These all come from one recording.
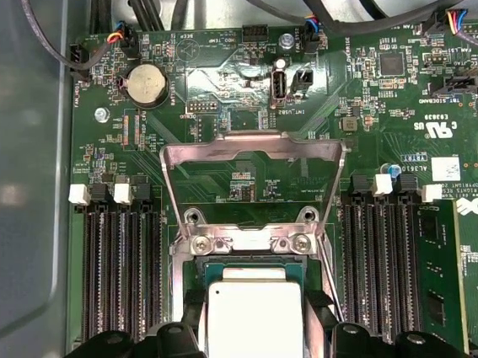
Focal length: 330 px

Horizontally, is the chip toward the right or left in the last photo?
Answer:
right
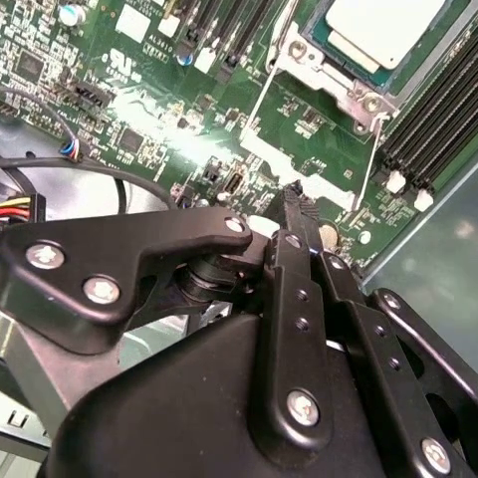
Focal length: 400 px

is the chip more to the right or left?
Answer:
left
